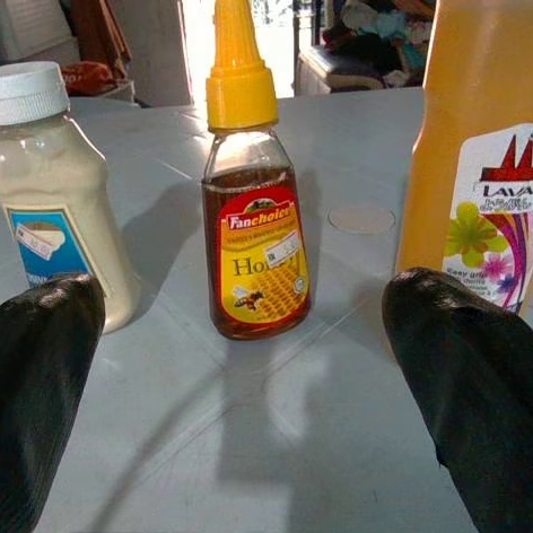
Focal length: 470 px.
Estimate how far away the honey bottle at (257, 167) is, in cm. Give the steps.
Physical span ≈ 4.1 cm
Endpoints: (204, 172), (291, 165)
Apparent span = √((291 − 204)² + (172 − 165)²) = 87 px
Depth = focal length × physical span ÷ apparent span = 470 × 4.1 ÷ 87 = 22.1 cm
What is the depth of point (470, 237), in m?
0.17
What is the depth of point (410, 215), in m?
0.19
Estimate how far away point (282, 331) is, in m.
0.25
